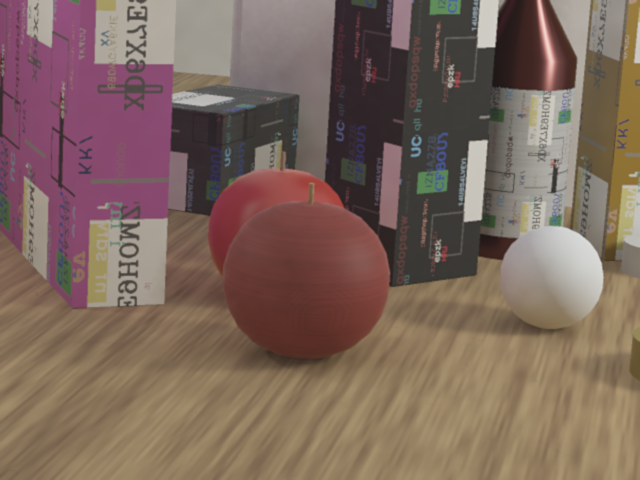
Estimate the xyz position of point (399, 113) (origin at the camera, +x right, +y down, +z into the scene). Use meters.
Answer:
(0.045, -0.072, 1.020)

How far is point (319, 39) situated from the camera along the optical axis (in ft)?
4.25

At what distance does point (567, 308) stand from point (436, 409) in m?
0.15

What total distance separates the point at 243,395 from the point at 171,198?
0.40 meters

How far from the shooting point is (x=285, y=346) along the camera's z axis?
2.850 feet

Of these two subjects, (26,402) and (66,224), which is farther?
(66,224)

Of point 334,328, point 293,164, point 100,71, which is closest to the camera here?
point 334,328

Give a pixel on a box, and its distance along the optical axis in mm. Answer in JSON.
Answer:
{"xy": [226, 140], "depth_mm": 1191}

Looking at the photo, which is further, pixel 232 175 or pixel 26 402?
pixel 232 175

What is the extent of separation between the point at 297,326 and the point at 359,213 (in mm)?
211

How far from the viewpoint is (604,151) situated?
1139mm

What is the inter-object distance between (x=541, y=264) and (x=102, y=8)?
0.26m

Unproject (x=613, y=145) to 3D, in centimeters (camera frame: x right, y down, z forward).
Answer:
(18.3, -5.9, 112.4)

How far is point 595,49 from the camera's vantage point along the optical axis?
1.16 metres

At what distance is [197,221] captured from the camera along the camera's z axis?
118.2 cm

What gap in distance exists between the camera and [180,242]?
112.1 cm

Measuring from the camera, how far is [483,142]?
1.06m

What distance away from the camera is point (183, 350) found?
893 millimetres
